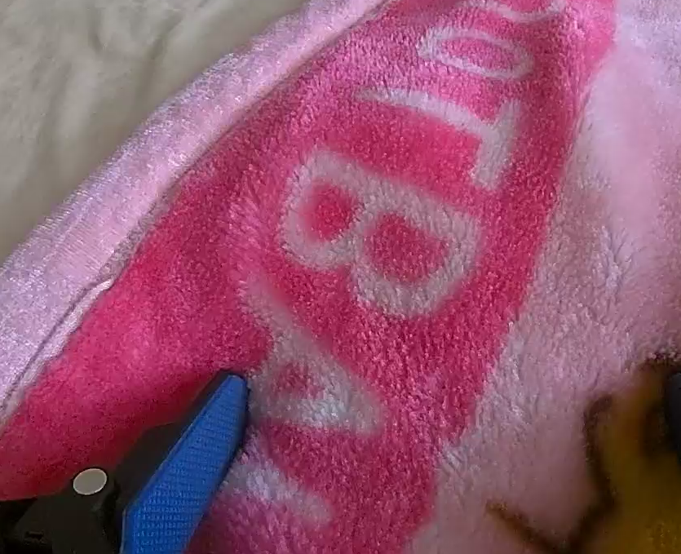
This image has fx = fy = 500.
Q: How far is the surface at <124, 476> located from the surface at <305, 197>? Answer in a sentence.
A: It's about 78 mm.
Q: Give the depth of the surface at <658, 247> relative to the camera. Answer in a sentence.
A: It's roughly 99 mm from the lens.
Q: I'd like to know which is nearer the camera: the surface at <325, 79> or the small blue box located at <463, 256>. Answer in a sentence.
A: I'd need a view that shows the small blue box, and this one doesn't.
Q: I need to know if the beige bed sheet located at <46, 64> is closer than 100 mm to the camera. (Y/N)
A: N.
